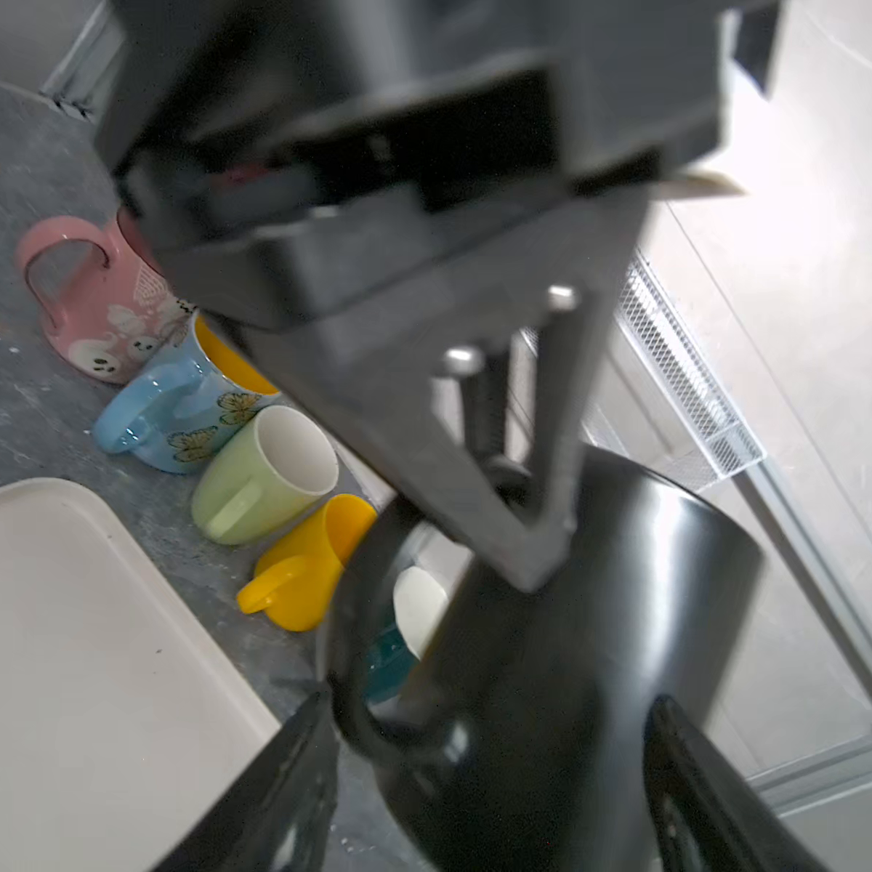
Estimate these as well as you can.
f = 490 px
**If this image had been mistakenly mirrored left-to-right, on which side of the black mug near 503,749 would the handle near 125,428 appear, left or right?
[A] left [B] right**
B

**If the black mug near 503,749 and the handle near 125,428 swapped places, would the black mug near 503,749 end up farther right in the picture?
[A] yes [B] no**
B

**In a depth map where nearer surfaces are rendered brighter, which of the black mug near 503,749 or the handle near 125,428 would appear darker?
[A] the black mug [B] the handle**
B

**For a time-of-flight sensor at the lens, would the pink mug near 115,313 or the black mug near 503,749 return its echo earlier? Select the black mug near 503,749 or the pink mug near 115,313.
[A] the pink mug [B] the black mug**
B

